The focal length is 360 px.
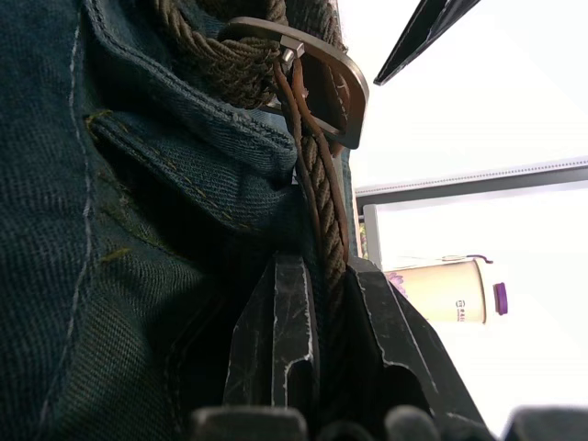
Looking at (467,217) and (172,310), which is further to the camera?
(467,217)

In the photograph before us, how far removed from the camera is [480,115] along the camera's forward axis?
0.77 metres

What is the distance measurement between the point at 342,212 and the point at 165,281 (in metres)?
0.05

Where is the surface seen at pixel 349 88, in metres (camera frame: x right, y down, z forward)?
(0.016, -0.039, 0.105)

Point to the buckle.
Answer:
[322, 63]

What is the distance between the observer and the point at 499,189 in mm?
766

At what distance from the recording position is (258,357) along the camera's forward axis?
2.39 inches

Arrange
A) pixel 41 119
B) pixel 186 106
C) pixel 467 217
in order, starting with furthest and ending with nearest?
pixel 467 217 → pixel 186 106 → pixel 41 119

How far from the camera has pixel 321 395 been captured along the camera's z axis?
72mm

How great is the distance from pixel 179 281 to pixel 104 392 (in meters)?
0.03

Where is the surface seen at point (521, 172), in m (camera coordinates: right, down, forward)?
(0.478, -0.108, 0.758)

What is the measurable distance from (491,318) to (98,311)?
1.580 feet

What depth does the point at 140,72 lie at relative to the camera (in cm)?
8.6

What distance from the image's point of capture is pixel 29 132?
0.06m

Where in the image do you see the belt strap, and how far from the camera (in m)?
(335, 248), 0.084 m

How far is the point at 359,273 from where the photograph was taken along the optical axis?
0.262 ft

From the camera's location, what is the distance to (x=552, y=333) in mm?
714
